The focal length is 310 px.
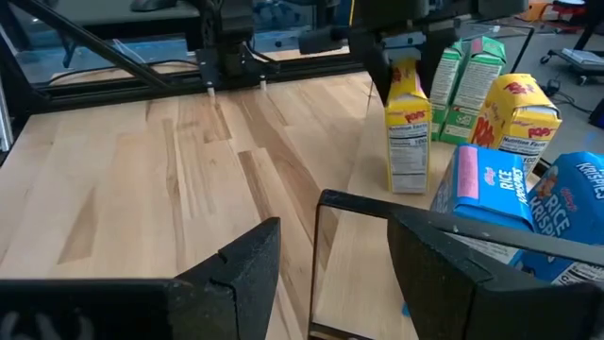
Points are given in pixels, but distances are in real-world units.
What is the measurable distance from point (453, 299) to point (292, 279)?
10.45 inches

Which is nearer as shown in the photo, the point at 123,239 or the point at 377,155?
the point at 123,239

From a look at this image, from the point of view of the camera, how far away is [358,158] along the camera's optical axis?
400mm

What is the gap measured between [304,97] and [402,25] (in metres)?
0.37

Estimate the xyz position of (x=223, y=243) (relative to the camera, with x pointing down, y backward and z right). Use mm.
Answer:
(82, -345, -95)

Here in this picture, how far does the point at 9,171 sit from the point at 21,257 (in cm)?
17.7

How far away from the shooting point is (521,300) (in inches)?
1.87

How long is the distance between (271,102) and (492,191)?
488 millimetres

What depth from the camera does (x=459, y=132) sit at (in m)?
0.42

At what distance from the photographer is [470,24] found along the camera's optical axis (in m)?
0.26

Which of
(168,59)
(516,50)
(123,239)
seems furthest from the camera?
(516,50)

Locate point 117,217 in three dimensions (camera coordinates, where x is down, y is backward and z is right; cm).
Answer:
(5.7, -36.7, -23.0)

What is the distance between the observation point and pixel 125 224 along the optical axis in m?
0.36

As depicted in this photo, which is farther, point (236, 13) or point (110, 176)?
point (236, 13)

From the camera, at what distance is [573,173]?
0.20m

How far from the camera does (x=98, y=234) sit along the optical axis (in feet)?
1.14

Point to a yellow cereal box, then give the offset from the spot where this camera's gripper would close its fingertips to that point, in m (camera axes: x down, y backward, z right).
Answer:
(408, 133), offset (-0.054, -0.189, 0.088)

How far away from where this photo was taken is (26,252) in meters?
0.33
